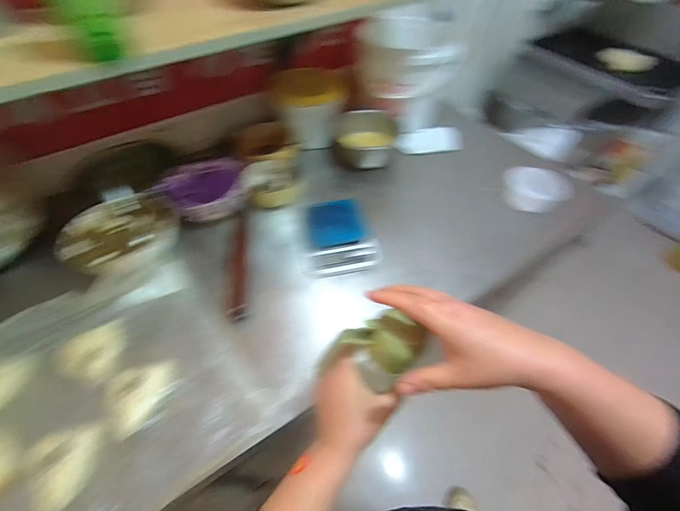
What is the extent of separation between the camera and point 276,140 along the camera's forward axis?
0.906 meters

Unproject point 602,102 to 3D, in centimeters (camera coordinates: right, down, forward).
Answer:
(109.3, -63.7, 129.9)

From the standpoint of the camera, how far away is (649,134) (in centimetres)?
134.7

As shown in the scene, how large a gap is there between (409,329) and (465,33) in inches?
50.86

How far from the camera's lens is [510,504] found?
44.27 inches

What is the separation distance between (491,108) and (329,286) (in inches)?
54.68

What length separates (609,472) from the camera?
0.274 meters

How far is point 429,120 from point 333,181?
15.60 inches

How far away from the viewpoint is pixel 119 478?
432 millimetres

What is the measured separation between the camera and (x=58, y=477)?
41.8 centimetres

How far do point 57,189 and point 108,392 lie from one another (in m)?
0.488

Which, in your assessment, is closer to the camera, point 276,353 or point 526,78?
point 276,353

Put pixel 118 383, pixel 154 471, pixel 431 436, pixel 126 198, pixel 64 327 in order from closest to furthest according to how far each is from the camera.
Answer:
pixel 154 471
pixel 118 383
pixel 64 327
pixel 126 198
pixel 431 436

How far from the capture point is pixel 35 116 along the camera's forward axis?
717 millimetres

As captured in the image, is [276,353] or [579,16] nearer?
[276,353]

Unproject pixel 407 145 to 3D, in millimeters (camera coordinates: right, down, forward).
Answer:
(191, -316, 889)

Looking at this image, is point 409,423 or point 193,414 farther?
point 409,423

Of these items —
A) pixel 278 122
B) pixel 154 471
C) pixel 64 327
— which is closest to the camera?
pixel 154 471

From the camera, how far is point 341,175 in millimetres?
908

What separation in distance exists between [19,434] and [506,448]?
1.362m

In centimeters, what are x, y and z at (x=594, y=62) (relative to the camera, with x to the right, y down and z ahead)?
(117.6, -89.4, 143.9)

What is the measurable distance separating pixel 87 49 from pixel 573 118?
64.01 inches

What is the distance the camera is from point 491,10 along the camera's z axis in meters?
1.169
